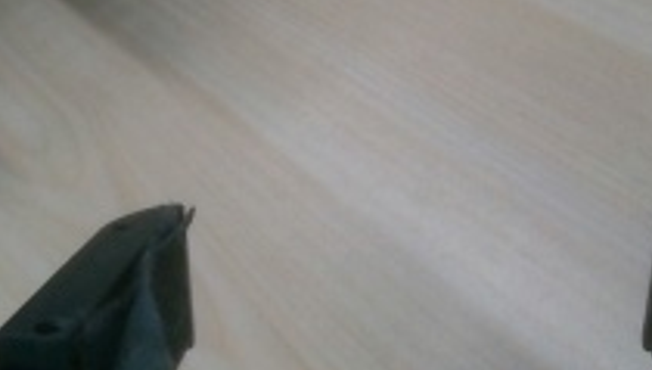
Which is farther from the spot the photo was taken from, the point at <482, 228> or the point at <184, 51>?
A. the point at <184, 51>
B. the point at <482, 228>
A.
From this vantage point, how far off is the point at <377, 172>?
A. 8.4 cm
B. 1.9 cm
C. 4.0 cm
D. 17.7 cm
D.
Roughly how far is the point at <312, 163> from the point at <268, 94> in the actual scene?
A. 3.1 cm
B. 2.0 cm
A.
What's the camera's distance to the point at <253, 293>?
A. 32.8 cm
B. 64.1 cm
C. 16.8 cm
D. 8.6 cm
C.
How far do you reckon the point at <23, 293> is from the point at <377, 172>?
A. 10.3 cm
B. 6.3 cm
A.
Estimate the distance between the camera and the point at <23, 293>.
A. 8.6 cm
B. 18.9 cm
B.
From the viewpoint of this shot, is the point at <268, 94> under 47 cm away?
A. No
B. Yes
B.
